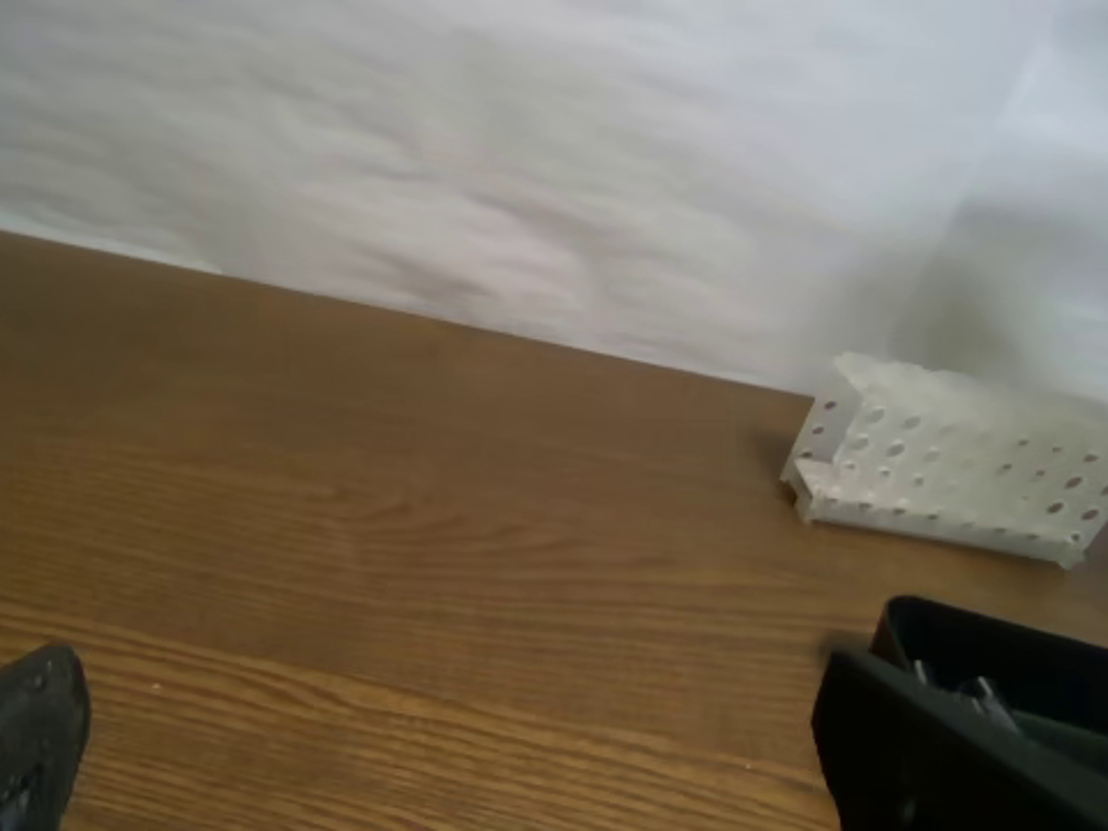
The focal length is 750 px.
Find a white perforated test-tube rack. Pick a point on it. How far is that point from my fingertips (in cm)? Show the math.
Where the fingertips would meet: pixel (447, 694), depth: about 9.6 cm
White perforated test-tube rack: pixel (947, 458), depth: about 43.9 cm
Forward = object depth - fingertip depth = 43.9 - 9.6 = 34.3 cm
Right of the fingertips: about 29.7 cm
Down from the fingertips: about -1.2 cm
Distance = sqrt(forward^2 + right^2 + down^2) = sqrt(34.3^2 + 29.7^2 + (-1.2)^2) = 45.4 cm
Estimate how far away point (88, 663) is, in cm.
29.3
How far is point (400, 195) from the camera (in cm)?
59.4
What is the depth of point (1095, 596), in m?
0.442
